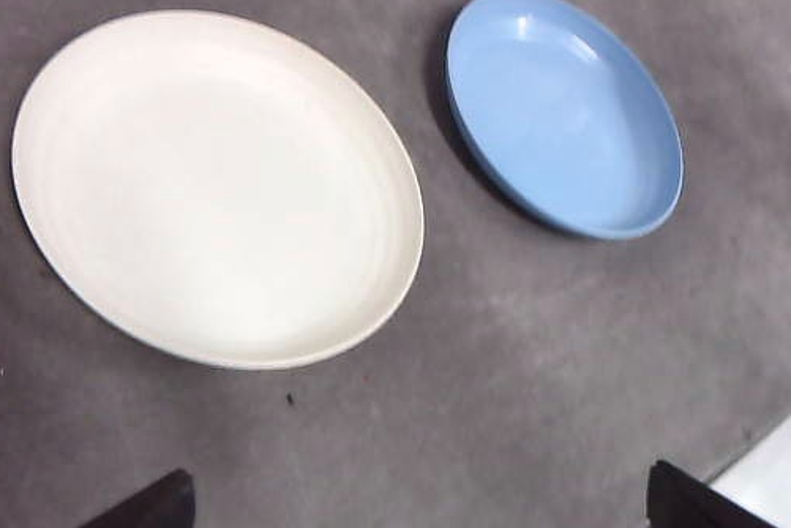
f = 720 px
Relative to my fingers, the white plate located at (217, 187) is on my left.
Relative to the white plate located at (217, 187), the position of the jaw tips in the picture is lower.
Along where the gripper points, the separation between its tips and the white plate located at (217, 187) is 11 inches.
